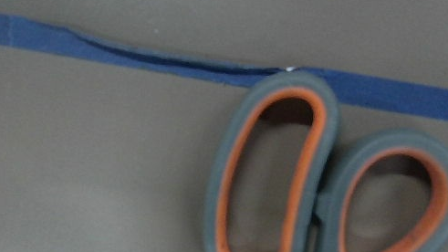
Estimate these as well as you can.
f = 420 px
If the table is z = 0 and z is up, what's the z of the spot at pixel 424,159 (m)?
around 0.000m

